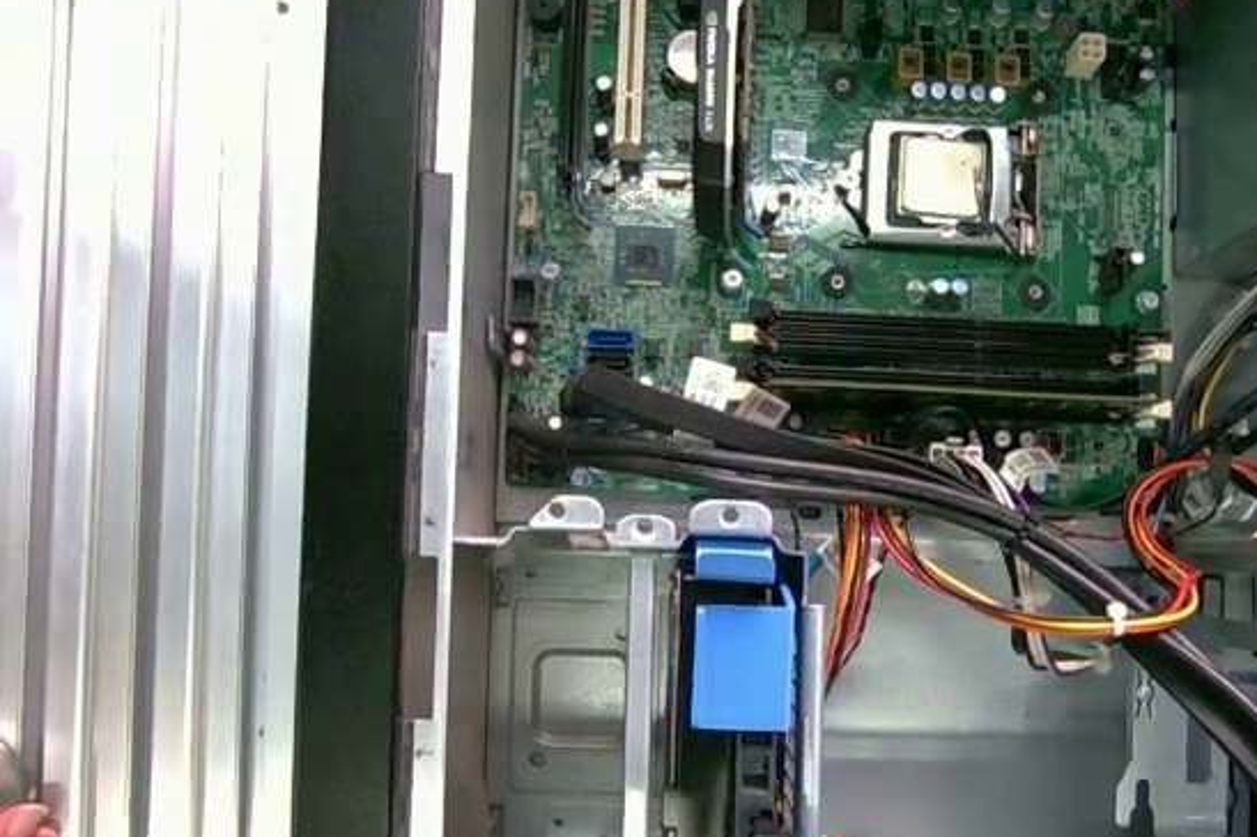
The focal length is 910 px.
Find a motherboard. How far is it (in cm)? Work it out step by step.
Location: (830, 201)
Edge pixels: (512, 226), (1163, 236)
Size in the image = sqrt((1163 - 512)^2 + (236 - 226)^2) = 651 px
Real size: about 24.5 cm
Distance = focal length * real size / size in the image = 910 * 24.5 / 651 = 34.2 cm
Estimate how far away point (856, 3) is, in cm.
34.1
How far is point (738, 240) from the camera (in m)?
0.336
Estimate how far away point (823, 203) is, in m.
0.338
